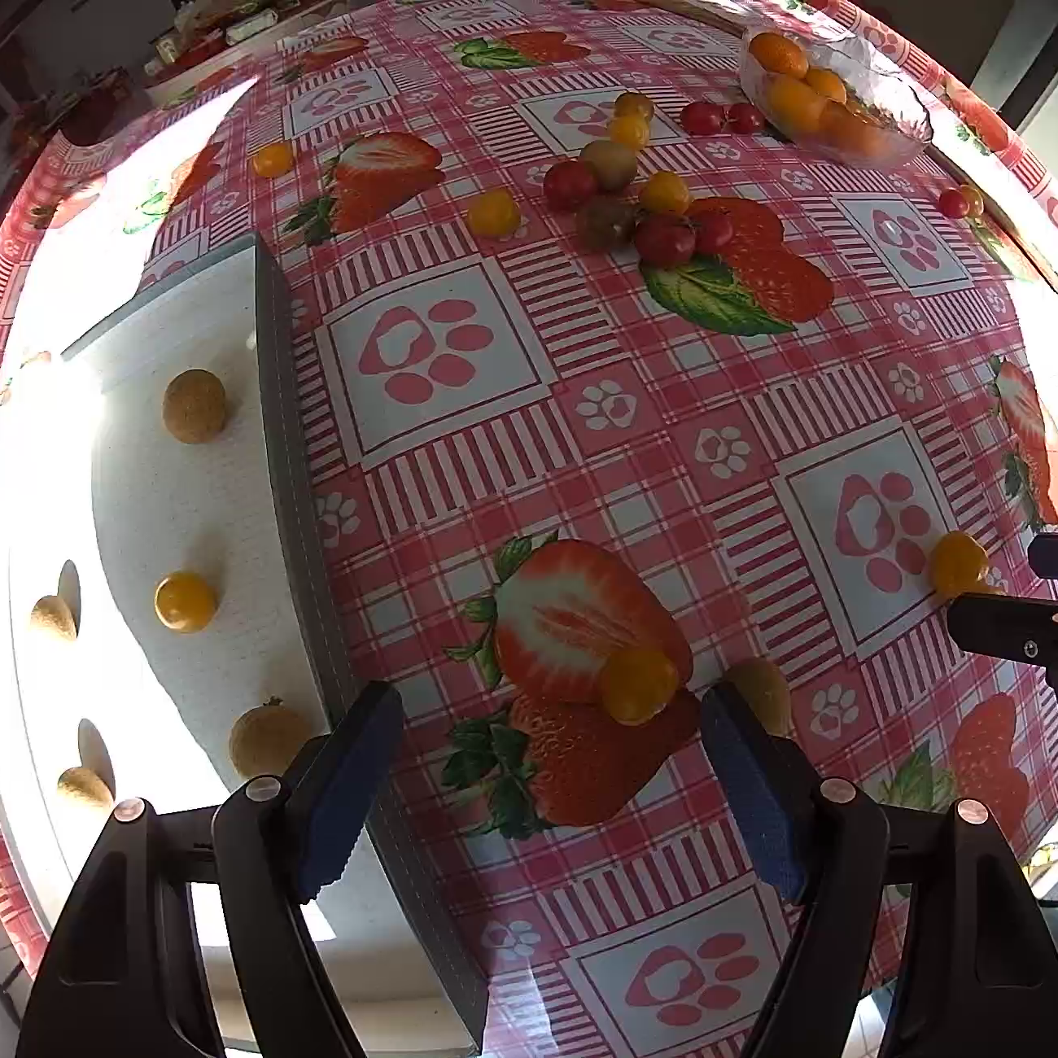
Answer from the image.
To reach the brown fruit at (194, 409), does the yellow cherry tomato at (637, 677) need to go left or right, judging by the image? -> left
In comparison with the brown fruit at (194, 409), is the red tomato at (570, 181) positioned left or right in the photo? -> right
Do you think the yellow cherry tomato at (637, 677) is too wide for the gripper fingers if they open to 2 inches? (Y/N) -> N
